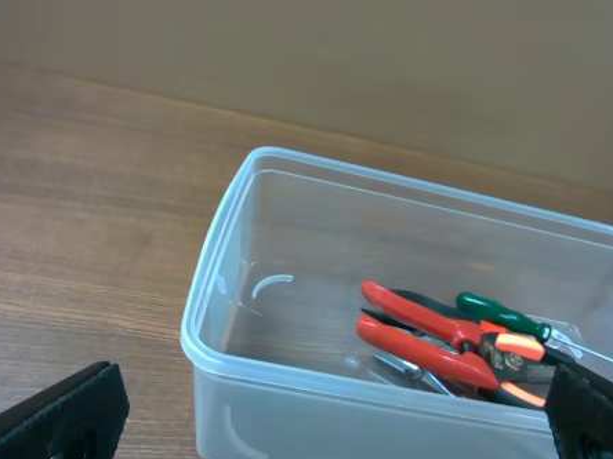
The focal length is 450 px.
**please estimate depth for the spot at (590, 419)**
About 7.6 cm.

**nearer the camera? the spot at (349, 69) or the spot at (534, 367)**
The spot at (534, 367).

**What depth does the camera see the red pliers located at (428, 346) at?**
About 29.1 cm.

**How much farther than the spot at (587, 450) is the spot at (315, 319) from the camera?**
About 25.0 cm.

**Not the pixel distance, the real one: how far is the red pliers located at (428, 346) from the spot at (442, 388)?**
About 3.1 cm.

**Verify: the spot at (442, 388) has smaller depth from the camera than the spot at (570, 106).**
Yes.

**Quick check: how far is the spot at (349, 69) from the spot at (570, 106)?**
About 30.9 cm.

